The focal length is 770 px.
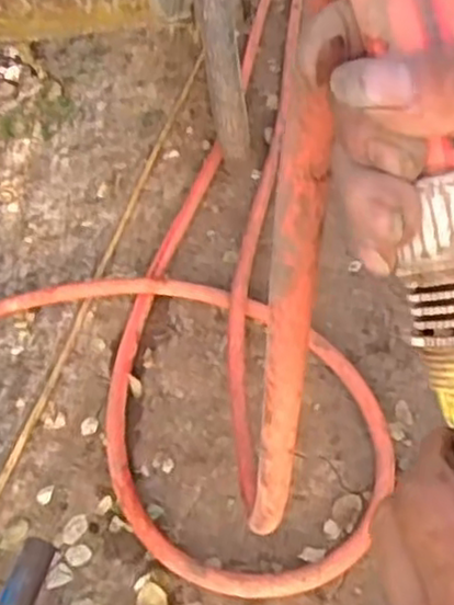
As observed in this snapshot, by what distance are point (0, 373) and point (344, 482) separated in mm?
685

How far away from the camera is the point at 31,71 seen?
2226mm

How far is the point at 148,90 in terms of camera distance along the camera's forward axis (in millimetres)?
2131

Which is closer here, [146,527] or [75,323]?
[146,527]

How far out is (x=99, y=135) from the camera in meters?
1.991

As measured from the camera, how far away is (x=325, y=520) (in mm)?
1250

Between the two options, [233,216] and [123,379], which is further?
[233,216]

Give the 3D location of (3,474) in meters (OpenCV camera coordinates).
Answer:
(-0.377, 0.284, 1.380)

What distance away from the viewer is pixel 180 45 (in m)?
2.241

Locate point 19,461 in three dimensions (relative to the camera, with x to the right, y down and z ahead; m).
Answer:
(-0.354, 0.267, 1.388)

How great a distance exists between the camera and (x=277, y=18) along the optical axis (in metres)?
2.411

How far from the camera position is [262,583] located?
119.2 cm

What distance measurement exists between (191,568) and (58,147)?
1.148 meters

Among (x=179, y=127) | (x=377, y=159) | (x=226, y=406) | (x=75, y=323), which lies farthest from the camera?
(x=179, y=127)

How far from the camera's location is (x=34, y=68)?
7.334ft

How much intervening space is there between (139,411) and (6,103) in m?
1.117

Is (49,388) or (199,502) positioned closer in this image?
(199,502)

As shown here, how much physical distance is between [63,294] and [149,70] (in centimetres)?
91.4

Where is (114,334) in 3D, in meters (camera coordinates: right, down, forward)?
(-0.221, 0.060, 1.553)

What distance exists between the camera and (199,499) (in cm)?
130.2

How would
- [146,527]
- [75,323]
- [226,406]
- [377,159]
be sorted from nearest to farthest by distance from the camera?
[377,159] < [146,527] < [226,406] < [75,323]

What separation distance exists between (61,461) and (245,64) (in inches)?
52.13

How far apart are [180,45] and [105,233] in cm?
81.2
